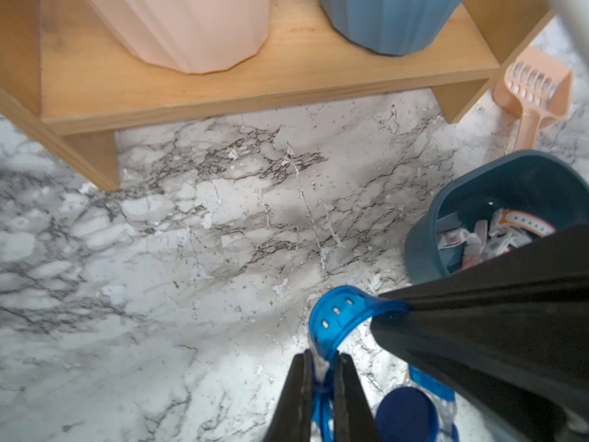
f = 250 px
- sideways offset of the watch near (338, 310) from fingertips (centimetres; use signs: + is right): 0.7
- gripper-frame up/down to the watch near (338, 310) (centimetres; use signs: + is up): 1.7
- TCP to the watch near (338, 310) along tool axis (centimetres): 0.9
